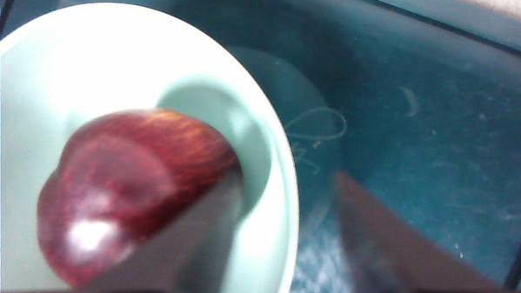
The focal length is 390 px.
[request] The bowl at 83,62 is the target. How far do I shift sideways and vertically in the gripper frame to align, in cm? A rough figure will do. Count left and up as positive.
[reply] 7, 3
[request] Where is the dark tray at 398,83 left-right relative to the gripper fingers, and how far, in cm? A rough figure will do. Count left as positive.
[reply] -4
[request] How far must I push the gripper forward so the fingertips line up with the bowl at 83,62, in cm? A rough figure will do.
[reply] 2
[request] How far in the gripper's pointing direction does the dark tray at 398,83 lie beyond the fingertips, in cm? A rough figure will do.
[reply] 4
